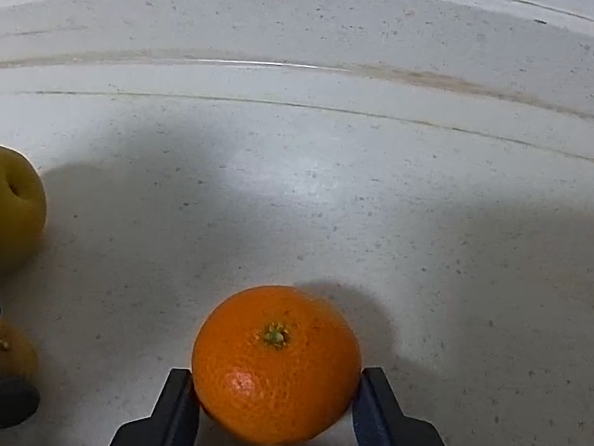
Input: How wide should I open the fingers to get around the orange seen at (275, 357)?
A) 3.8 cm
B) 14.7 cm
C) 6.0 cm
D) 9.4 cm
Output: A
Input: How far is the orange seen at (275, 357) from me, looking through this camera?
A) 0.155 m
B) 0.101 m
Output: B
